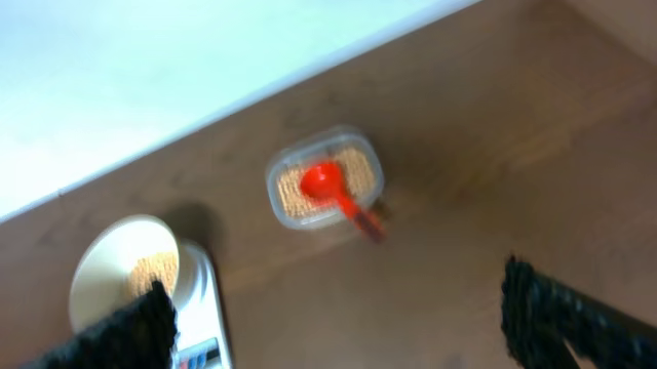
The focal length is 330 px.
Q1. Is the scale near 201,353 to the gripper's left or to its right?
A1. left

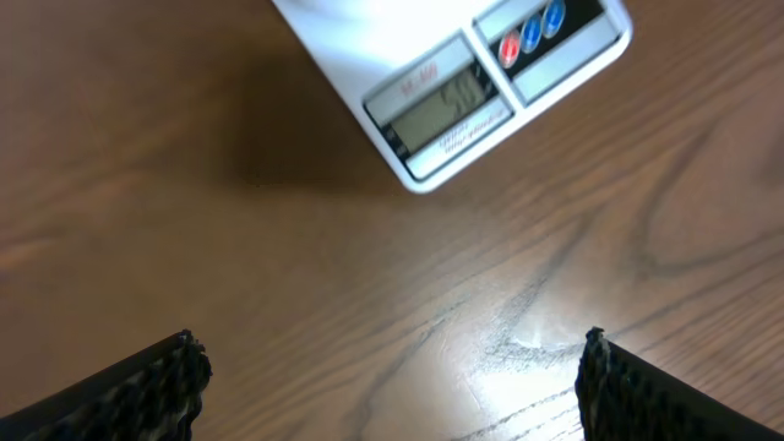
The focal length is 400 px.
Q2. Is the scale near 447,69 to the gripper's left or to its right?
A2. right

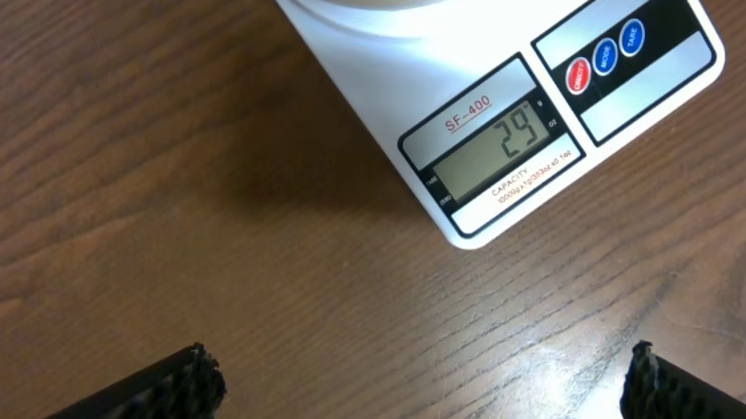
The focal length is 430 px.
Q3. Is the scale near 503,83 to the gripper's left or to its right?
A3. right

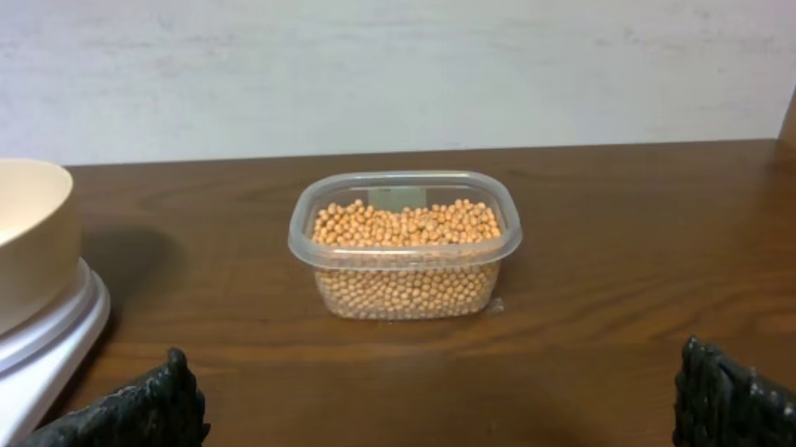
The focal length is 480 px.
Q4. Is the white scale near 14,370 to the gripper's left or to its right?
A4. left

